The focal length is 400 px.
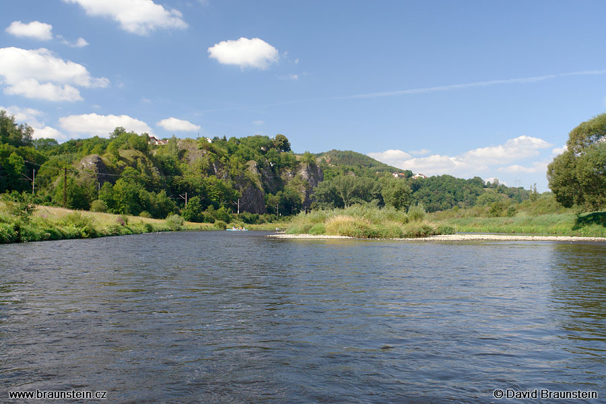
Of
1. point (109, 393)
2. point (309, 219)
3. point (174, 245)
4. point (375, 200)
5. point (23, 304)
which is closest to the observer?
point (109, 393)

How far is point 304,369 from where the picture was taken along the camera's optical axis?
604 cm

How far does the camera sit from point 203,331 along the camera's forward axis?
806 centimetres

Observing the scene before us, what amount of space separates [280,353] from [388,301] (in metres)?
5.30

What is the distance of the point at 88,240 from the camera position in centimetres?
3950

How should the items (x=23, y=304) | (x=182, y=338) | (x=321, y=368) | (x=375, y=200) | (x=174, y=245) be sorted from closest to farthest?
(x=321, y=368), (x=182, y=338), (x=23, y=304), (x=174, y=245), (x=375, y=200)

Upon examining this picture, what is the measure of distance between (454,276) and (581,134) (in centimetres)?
5550

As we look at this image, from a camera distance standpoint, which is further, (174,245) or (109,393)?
(174,245)

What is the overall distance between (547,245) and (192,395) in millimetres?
39752

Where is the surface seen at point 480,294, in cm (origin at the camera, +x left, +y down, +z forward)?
(-557, 291, 1249)

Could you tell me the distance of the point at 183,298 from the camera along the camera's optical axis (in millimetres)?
11445

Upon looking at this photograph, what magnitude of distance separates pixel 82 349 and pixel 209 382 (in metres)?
2.78

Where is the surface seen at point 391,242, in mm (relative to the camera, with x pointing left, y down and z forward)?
(-8984, 4065, 40375)

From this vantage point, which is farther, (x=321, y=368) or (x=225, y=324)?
(x=225, y=324)

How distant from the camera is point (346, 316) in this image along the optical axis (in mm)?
9523

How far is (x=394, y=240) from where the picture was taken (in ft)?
141

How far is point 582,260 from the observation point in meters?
22.9

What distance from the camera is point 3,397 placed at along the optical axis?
16.2ft

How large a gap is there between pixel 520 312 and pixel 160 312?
8960 mm

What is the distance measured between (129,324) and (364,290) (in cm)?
730

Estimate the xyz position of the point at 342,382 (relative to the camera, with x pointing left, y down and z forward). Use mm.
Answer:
(-548, 2517, 5539)

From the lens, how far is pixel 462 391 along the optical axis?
5254 millimetres

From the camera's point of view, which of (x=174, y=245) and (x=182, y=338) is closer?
(x=182, y=338)
